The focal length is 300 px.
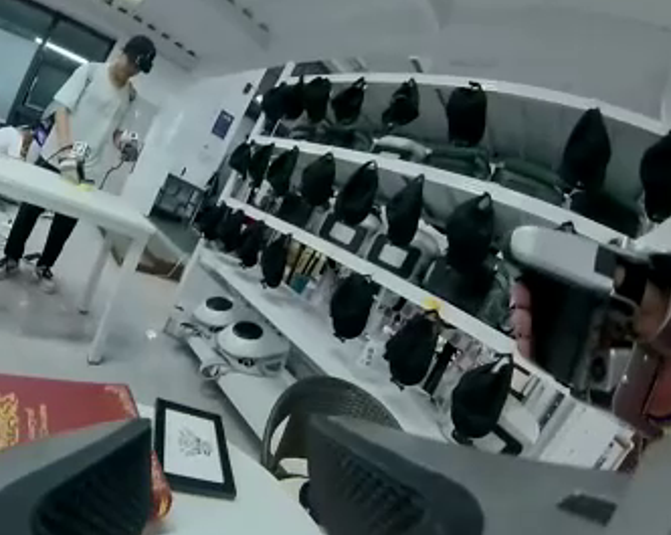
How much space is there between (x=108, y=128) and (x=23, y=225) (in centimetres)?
80.2

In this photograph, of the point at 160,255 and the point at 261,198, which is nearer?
the point at 261,198

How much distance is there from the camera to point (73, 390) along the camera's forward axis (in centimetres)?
24.8

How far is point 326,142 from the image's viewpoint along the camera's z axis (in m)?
1.665

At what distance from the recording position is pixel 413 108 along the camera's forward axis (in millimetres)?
1222

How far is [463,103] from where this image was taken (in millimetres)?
1066

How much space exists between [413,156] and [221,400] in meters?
1.607

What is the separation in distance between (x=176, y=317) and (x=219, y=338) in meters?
0.378

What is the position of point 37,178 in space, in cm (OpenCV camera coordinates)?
(-118.2, -39.3, 82.6)

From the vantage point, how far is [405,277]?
1.359 m

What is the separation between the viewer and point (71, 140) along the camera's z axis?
44.56 inches

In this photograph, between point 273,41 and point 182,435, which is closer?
point 182,435

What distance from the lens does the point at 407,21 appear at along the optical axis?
2070 mm

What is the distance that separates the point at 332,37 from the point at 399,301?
2.430 meters

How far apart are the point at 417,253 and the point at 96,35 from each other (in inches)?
196.38

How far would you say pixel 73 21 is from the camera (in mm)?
2441

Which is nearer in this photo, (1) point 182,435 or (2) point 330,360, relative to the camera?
(1) point 182,435

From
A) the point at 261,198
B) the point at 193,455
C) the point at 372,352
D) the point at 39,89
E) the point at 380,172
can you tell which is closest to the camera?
the point at 193,455

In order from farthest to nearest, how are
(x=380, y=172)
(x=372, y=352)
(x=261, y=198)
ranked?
(x=261, y=198) → (x=380, y=172) → (x=372, y=352)

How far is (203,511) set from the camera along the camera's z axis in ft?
0.899

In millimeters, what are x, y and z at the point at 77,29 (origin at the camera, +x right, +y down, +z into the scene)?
(-3210, -3448, 2538)

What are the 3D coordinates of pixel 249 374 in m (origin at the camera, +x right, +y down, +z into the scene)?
(-0.462, 0.616, 1.628)

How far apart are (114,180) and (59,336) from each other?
3.385m
